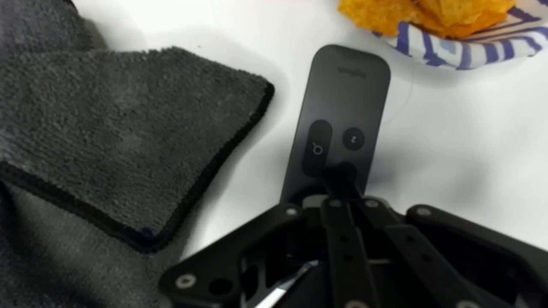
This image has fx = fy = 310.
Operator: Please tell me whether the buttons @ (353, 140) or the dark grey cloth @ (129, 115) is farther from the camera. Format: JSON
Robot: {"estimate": "buttons"}
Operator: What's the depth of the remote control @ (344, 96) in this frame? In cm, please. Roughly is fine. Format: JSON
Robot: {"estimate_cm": 18}
